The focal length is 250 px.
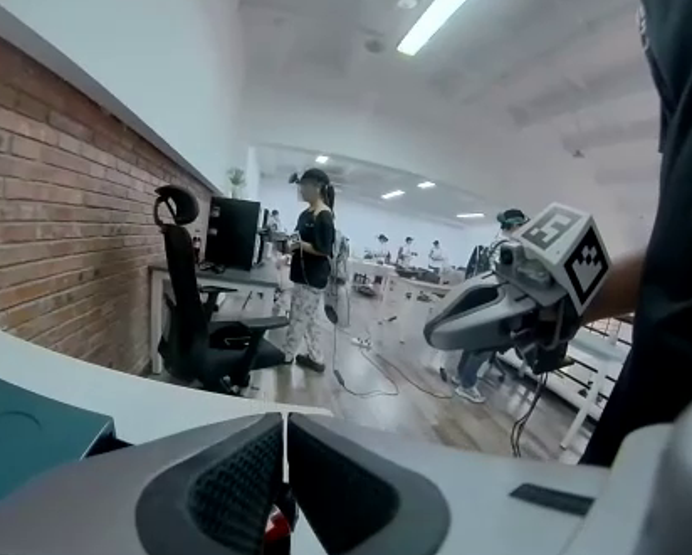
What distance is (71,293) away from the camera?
0.581 metres

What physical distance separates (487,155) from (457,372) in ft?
9.868

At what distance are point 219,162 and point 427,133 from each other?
2.647 meters

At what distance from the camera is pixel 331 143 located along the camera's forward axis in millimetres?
2917

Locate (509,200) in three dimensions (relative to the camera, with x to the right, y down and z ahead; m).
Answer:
(2.511, -1.138, 3.666)

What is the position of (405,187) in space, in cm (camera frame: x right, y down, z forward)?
(121.2, -176.0, 501.0)

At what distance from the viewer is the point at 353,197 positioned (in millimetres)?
4908

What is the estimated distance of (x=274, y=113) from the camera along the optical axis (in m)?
2.672

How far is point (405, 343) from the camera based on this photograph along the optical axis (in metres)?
3.029

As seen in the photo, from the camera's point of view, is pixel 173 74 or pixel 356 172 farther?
pixel 356 172

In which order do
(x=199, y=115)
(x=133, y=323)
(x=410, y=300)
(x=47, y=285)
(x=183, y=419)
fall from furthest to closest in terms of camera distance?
(x=410, y=300) → (x=199, y=115) → (x=133, y=323) → (x=47, y=285) → (x=183, y=419)

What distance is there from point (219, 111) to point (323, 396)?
8.057ft

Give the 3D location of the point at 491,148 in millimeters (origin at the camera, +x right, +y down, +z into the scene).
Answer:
(2172, -1831, 3435)

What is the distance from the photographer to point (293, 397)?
1.603m

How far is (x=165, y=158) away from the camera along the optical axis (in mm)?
1241

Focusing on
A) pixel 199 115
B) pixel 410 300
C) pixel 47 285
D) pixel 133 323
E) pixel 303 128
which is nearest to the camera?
pixel 47 285

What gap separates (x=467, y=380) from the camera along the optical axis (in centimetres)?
212.6

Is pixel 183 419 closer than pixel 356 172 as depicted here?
Yes

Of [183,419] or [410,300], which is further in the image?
[410,300]

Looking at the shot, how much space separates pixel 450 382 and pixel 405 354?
60.6 cm

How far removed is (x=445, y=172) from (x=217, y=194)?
292.1 centimetres

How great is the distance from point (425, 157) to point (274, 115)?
6.493 ft

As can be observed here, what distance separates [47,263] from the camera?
1.491 ft
